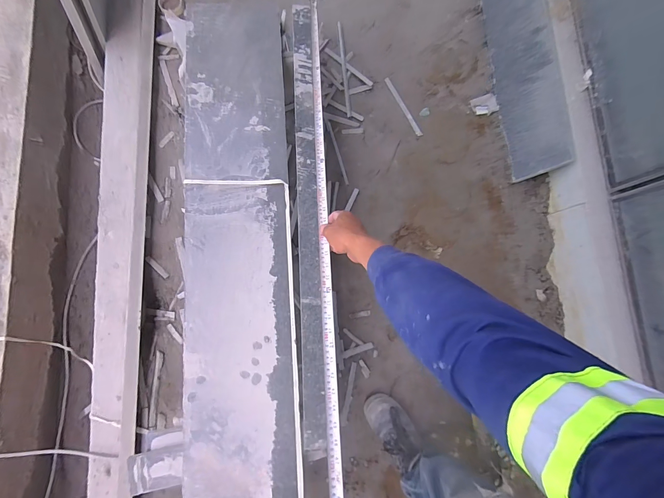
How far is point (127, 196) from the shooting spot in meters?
1.036

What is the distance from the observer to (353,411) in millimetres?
1001

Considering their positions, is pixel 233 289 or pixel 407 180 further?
pixel 407 180

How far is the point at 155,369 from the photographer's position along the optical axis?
3.248 feet

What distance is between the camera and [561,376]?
228 millimetres

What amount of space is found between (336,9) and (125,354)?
139.4cm

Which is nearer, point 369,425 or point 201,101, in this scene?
point 201,101

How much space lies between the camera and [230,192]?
845 mm

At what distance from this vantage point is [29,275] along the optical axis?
3.536ft

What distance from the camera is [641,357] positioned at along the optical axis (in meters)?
0.884

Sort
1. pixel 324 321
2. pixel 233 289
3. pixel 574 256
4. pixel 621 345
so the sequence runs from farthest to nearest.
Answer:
pixel 574 256
pixel 621 345
pixel 233 289
pixel 324 321

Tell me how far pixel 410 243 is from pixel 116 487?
1160 millimetres

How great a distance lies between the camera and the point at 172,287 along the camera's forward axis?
1043 millimetres

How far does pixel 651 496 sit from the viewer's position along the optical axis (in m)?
0.156

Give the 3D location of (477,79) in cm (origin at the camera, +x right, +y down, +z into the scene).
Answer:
(56.1, -65.4, 121.9)

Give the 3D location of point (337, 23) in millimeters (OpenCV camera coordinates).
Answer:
(20, -851, 1193)

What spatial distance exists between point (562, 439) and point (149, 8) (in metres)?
1.571

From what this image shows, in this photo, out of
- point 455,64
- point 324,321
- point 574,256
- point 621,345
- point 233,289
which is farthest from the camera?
point 455,64

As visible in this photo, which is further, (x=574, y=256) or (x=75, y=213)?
(x=75, y=213)

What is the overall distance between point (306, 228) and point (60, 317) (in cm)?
102.8

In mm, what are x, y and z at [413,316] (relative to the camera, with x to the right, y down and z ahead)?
(99, 82, 383)

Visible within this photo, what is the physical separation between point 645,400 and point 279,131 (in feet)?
2.858

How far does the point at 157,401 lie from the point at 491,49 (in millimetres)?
1727
